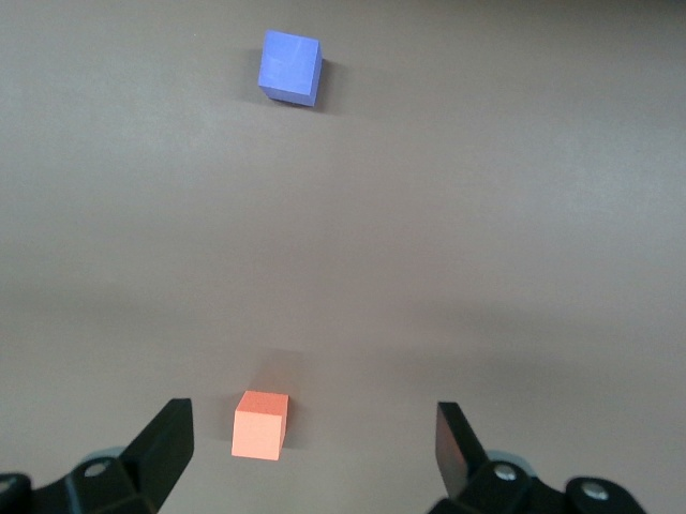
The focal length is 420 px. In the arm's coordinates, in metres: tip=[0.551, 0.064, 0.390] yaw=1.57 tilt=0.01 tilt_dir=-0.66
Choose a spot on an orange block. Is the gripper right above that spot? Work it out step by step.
Orange block: at (261, 411)
Spot straight below the gripper: (337, 266)
Offset right in the image: about -0.100 m
Offset up in the image: about -0.181 m
Image right, in the arm's axes = (cos(yaw), sin(yaw)) = (cos(1.57), sin(1.57)) = (0.001, 1.000)
Image up, in the arm's axes = (-sin(yaw), cos(yaw)) = (-1.000, 0.001)
Move = offset right * image right + offset up * image up = -0.100 * (0.001, 1.000) + (-0.181) * (-1.000, 0.001) = (0.181, -0.100) m
Goal = tip + move = (0.551, 0.064) + (0.181, -0.100) = (0.732, -0.036) m
Distance to move = sqrt(0.181^2 + (-0.100)^2) = 0.207 m
Lined up (within 0.02 m)? 0.207 >= 0.02, so no
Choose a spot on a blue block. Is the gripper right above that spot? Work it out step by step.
Blue block: at (292, 58)
Spot straight below the gripper: (337, 266)
Offset right in the image: about -0.045 m
Offset up in the image: about 0.243 m
Image right, in the arm's axes = (cos(yaw), sin(yaw)) = (cos(1.57), sin(1.57)) = (0.001, 1.000)
Image up, in the arm's axes = (-sin(yaw), cos(yaw)) = (-1.000, 0.001)
Move = offset right * image right + offset up * image up = -0.045 * (0.001, 1.000) + 0.243 * (-1.000, 0.001) = (-0.243, -0.045) m
Goal = tip + move = (0.551, 0.064) + (-0.243, -0.045) = (0.308, 0.019) m
Distance to move = sqrt((-0.243)^2 + (-0.045)^2) = 0.247 m
Lined up (within 0.02 m)? 0.247 >= 0.02, so no
